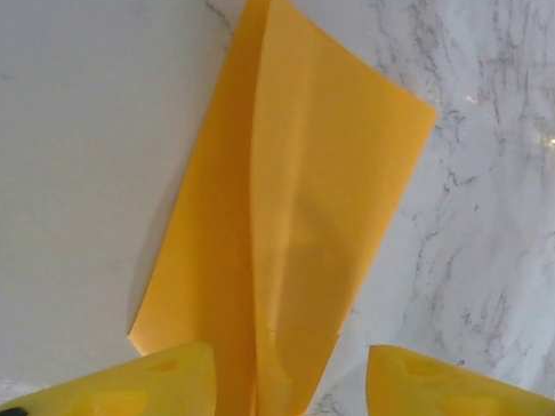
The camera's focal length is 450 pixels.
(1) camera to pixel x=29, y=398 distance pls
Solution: Roughly 0.067 metres from the viewpoint.
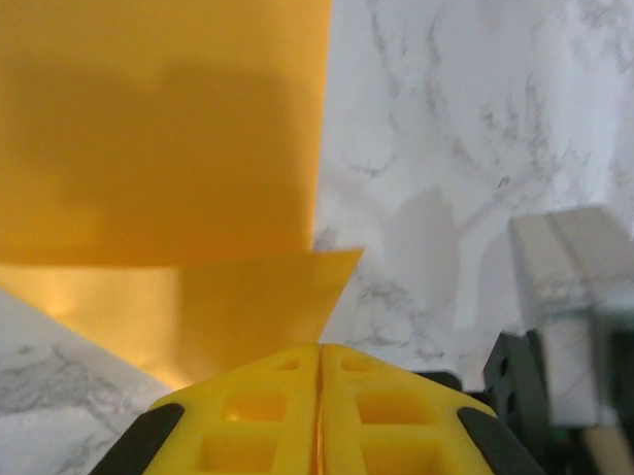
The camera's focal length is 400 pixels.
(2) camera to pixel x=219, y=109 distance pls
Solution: Roughly 0.111 metres from the viewpoint.
